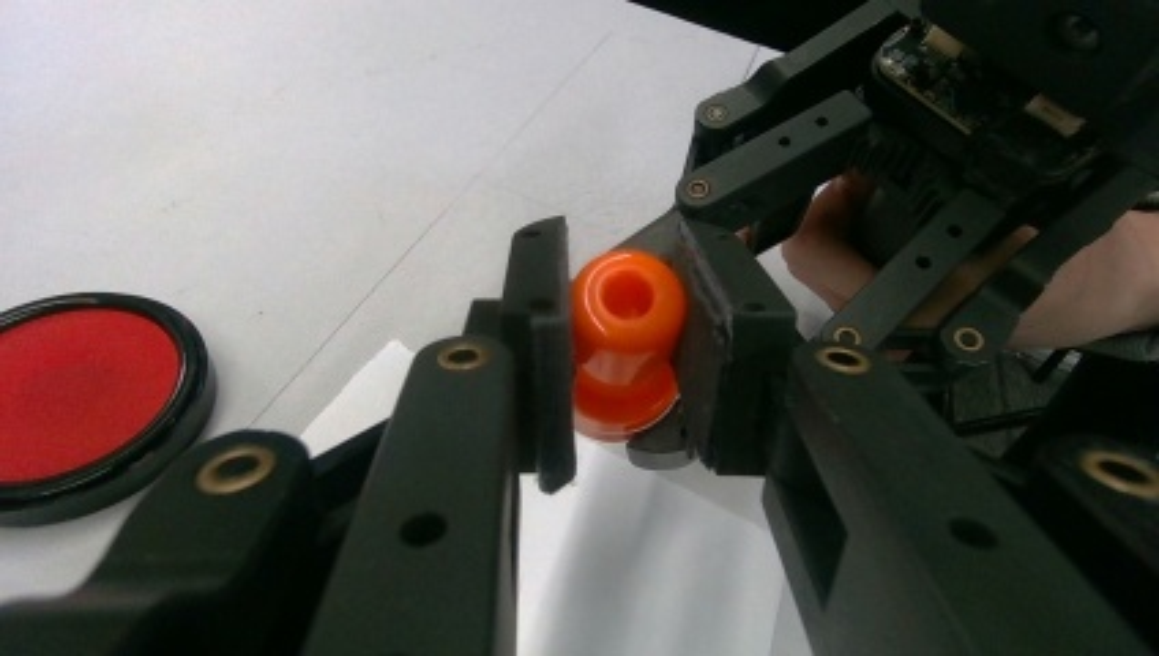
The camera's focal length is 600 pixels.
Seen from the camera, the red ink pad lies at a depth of 16.2 cm.
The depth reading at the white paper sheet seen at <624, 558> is 17.2 cm.
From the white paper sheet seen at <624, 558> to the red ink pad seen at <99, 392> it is 15.4 cm.
